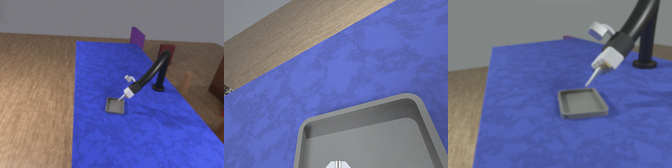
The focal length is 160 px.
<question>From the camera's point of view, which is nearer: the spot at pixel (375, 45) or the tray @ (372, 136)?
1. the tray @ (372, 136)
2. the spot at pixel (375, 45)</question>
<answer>1</answer>
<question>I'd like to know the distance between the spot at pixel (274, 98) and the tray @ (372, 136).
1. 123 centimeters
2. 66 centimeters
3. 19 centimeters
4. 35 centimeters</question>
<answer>3</answer>
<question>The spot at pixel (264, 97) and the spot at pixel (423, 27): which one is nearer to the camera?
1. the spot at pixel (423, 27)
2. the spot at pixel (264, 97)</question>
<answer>1</answer>
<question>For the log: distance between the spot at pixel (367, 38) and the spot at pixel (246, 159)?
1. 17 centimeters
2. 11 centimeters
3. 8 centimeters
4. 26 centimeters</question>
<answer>4</answer>
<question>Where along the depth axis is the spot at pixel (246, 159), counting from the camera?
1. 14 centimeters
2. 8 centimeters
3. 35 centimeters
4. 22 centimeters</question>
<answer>4</answer>
